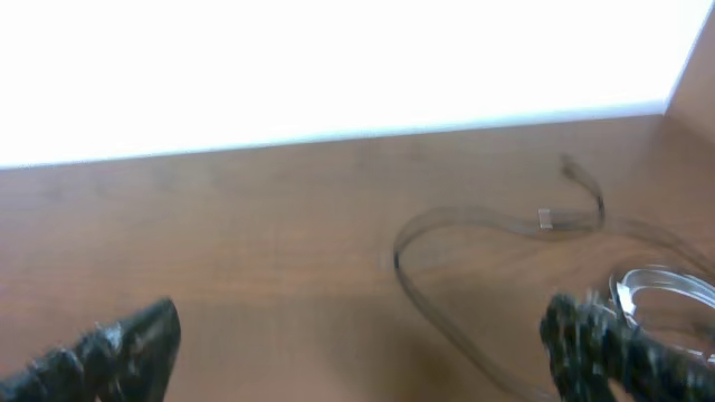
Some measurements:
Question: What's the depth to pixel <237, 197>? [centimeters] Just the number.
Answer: 54.9

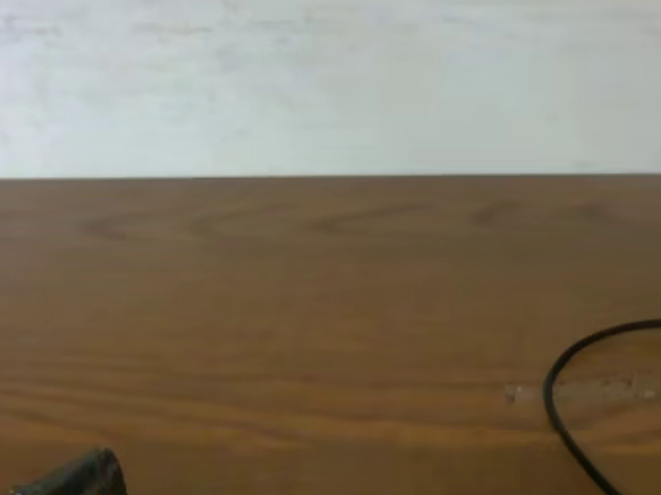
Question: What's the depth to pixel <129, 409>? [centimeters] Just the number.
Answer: 37.1

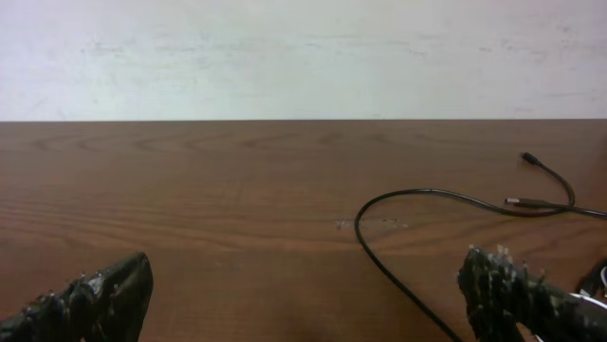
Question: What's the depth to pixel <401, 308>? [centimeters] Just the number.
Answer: 26.4

